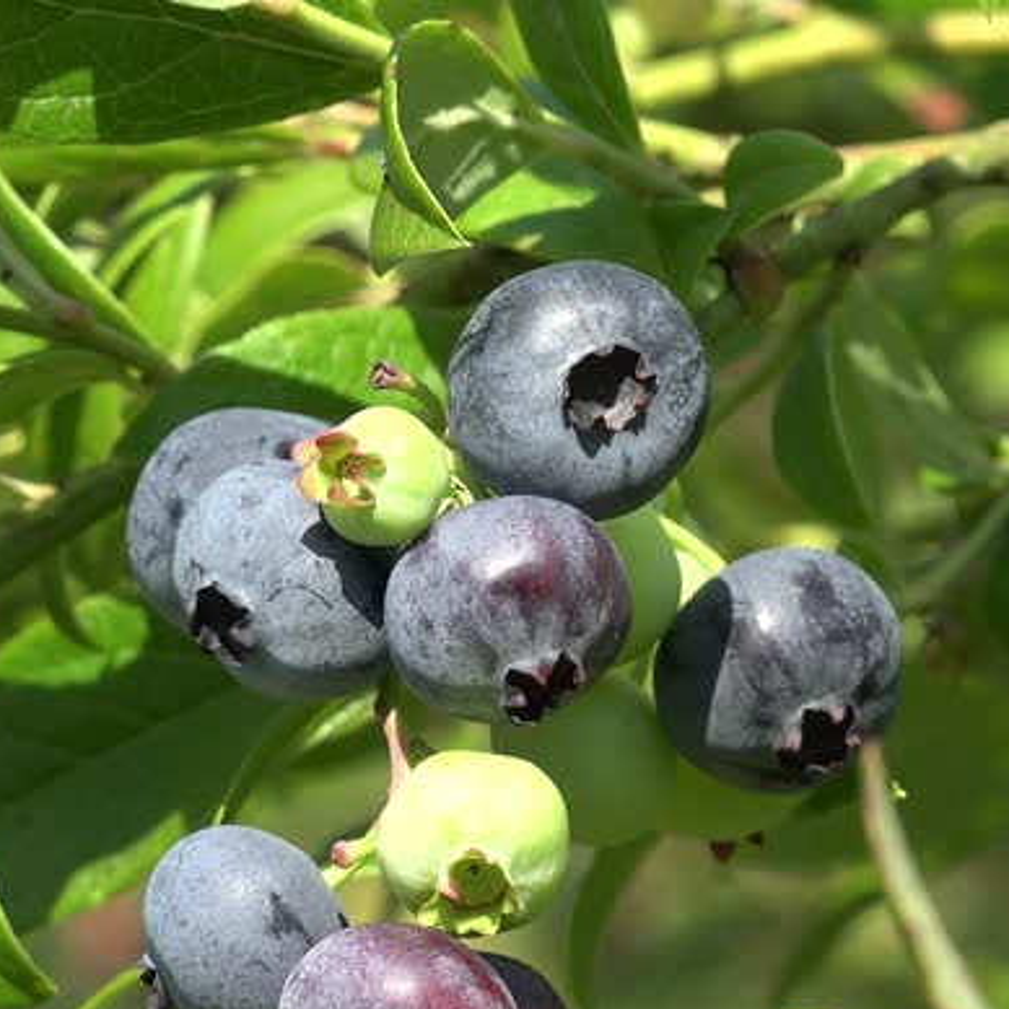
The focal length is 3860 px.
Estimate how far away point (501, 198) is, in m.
0.227
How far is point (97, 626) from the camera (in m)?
0.266
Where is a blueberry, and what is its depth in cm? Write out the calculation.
Pixel: (579, 387)
Edge pixels: (452, 395), (706, 379)
Size in the image = √((706 − 452)² + (395 − 379)²) = 255 px
True size ≈ 1.3 cm
Depth = focal length × true size ÷ size in the image = 3860 × 1.3 ÷ 255 = 19.7 cm
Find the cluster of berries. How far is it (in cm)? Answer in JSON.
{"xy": [478, 652], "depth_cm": 19.6}
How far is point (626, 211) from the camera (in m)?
0.231
